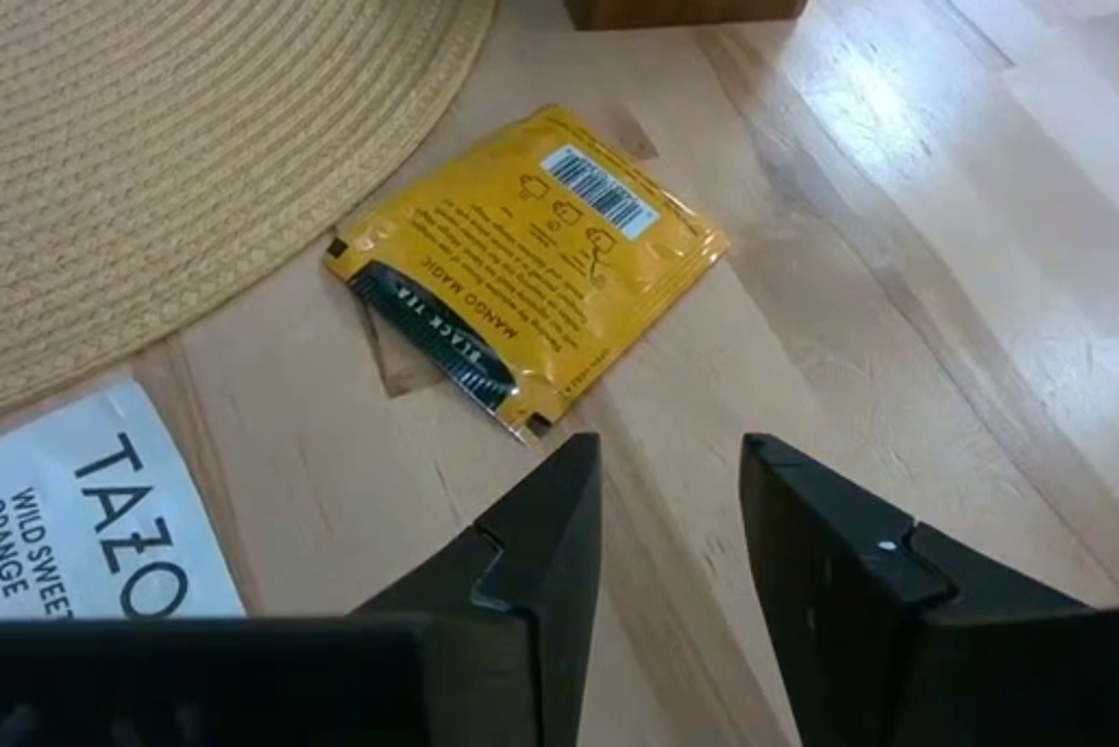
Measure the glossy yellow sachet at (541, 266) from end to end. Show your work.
Physical span ~ 6.2 cm
Edge pixels: (440, 167), (624, 347)
Span in the image = sqrt((624 - 440)**2 + (347 - 167)**2) = 257 px
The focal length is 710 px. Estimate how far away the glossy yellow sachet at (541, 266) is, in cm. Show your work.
Depth = focal length * physical span / span in the image = 710 * 6.2 / 257 = 17.1 cm
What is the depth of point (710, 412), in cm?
15.7
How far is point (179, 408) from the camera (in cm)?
13.5
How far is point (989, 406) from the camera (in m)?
0.172
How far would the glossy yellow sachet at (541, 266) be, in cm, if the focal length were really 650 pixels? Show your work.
Depth = focal length * physical span / span in the image = 650 * 6.2 / 257 = 15.7 cm
